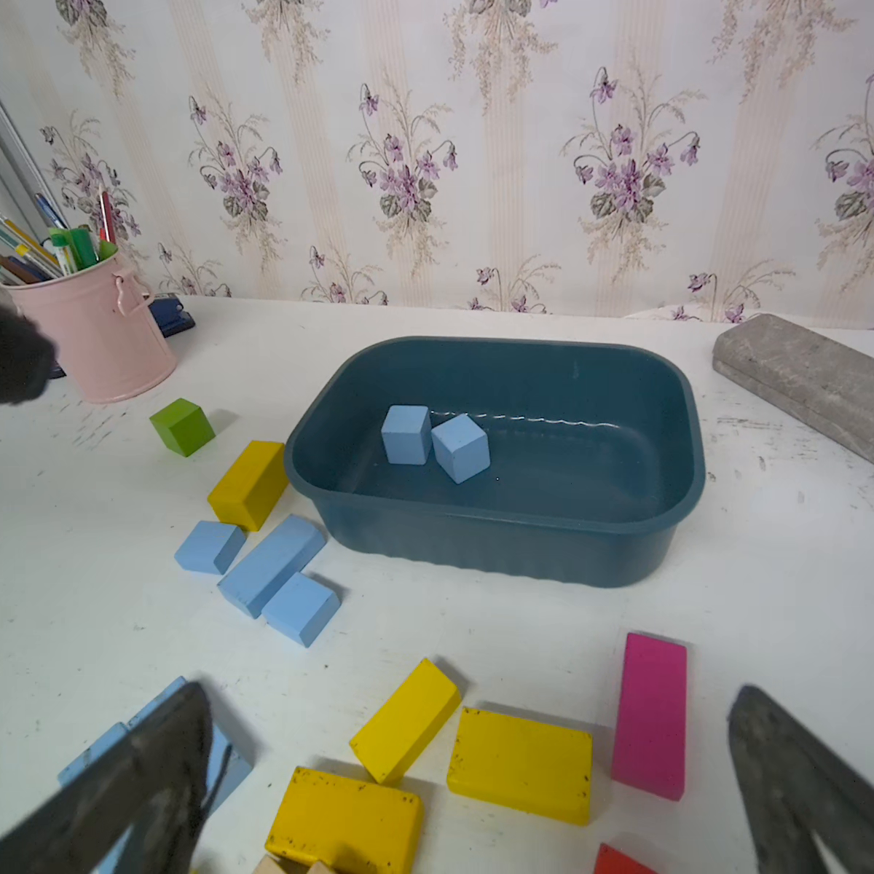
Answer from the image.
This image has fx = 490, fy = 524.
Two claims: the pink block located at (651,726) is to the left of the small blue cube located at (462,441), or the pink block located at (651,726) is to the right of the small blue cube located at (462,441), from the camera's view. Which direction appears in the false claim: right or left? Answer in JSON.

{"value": "left"}

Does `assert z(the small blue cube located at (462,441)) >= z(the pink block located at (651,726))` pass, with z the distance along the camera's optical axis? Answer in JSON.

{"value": "yes"}

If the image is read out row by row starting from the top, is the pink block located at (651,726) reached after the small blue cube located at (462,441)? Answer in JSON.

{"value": "yes"}

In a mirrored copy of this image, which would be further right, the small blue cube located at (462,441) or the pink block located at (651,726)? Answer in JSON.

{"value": "the small blue cube"}

